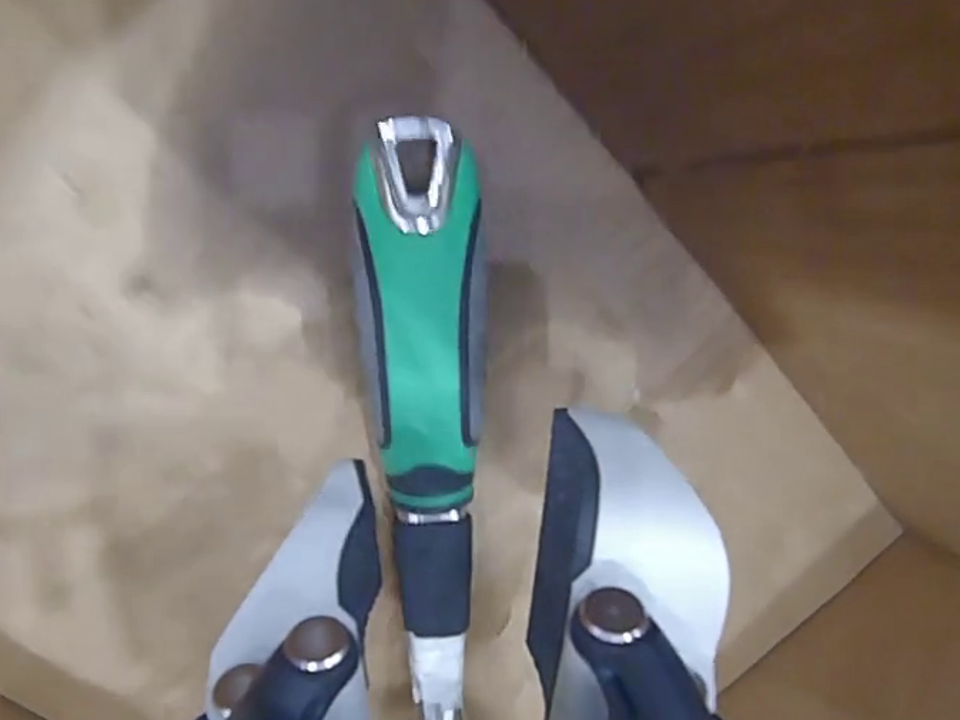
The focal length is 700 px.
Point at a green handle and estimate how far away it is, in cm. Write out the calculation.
Position in the image: (421, 264)
Endpoints: (419, 117), (419, 509)
Apparent span = 509 - 117 = 392 px
Real span: about 8.7 cm
Depth = focal length * real span / apparent span = 700 * 8.7 / 392 = 15.5 cm
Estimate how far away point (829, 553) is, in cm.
21.7
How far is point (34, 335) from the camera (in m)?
0.16
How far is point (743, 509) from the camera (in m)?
0.21
